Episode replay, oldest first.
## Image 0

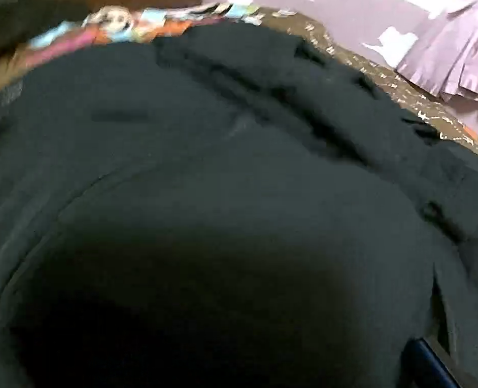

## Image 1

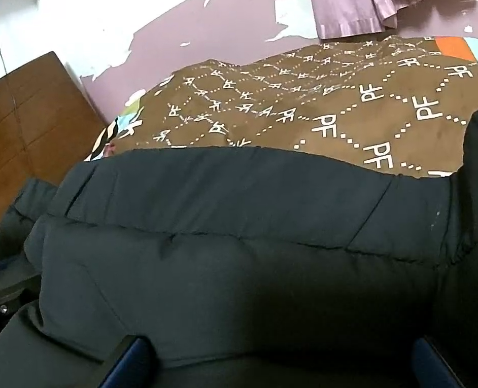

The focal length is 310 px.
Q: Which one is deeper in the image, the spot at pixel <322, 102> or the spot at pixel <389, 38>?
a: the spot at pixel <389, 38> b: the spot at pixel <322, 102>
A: a
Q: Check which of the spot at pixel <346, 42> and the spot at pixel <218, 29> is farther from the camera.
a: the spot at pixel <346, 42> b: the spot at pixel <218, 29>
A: b
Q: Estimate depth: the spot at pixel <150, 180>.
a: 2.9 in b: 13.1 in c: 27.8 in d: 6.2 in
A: d
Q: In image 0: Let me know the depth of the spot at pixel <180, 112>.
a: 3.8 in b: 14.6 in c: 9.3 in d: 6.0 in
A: c
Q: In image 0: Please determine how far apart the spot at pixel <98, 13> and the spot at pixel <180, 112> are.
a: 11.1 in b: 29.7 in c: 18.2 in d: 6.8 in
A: b
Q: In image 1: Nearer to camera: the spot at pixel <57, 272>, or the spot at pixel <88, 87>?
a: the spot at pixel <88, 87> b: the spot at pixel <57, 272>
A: b
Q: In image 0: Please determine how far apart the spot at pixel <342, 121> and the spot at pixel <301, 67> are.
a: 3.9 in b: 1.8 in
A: a
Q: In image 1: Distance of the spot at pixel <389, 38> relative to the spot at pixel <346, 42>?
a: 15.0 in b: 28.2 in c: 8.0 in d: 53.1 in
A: c
